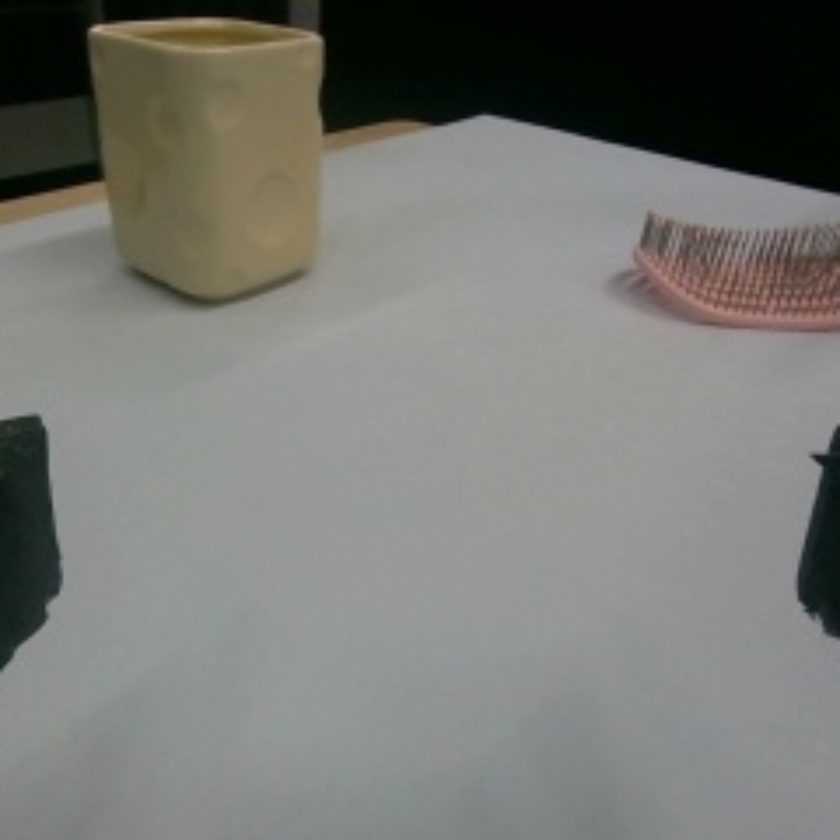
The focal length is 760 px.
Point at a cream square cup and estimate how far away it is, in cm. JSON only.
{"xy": [204, 78], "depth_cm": 29.5}
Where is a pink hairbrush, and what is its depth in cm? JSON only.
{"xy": [775, 278], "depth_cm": 37.1}
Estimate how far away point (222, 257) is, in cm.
33.8
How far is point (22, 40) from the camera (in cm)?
163.8
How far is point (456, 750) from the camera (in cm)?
17.1
